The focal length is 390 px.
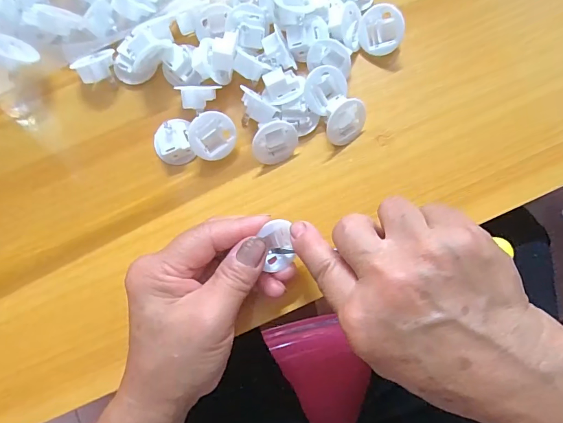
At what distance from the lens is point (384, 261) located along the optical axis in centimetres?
17.8

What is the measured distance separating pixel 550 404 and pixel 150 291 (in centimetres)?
18.8

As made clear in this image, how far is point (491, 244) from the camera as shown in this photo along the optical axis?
0.565ft

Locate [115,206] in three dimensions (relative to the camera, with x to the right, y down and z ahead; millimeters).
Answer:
(-119, -4, 275)

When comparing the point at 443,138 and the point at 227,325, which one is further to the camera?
the point at 443,138

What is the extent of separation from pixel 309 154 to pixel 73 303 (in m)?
0.197

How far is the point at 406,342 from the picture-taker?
0.550 ft

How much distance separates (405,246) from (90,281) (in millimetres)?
214

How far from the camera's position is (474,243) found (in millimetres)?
169

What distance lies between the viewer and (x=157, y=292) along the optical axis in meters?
0.200

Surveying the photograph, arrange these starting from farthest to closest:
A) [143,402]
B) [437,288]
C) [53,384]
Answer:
[53,384] > [143,402] > [437,288]

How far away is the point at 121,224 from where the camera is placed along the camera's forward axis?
273 millimetres

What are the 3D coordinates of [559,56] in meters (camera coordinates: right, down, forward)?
(0.209, -0.116, 0.290)

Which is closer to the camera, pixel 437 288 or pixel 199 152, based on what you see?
pixel 437 288

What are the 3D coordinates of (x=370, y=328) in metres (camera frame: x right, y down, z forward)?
(0.039, 0.052, 0.170)

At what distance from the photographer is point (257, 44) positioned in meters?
0.278

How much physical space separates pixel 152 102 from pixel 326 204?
0.493 ft

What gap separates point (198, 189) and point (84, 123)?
0.102 meters

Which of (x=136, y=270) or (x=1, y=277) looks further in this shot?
(x=1, y=277)

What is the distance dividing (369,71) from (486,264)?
0.179 metres

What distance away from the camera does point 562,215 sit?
76.9 cm

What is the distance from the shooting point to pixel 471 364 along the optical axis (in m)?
0.164

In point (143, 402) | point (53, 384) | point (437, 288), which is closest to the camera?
point (437, 288)
